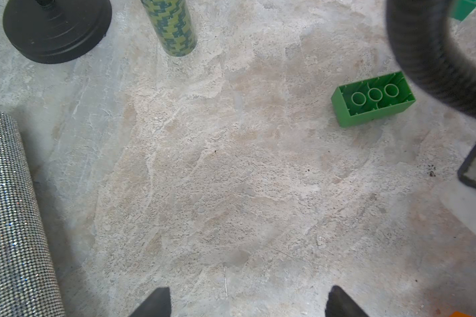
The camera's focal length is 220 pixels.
Is the green brick at 373,97 found on the right side of the jaws from the camera's view? Answer yes or no.
yes
Is the rhinestone microphone at 6,217 found on the right side of the jaws from the camera's view? Answer yes or no.
no
For pointing straight at the green brick at 373,97, is the needed shift up or down in the camera frame?
up
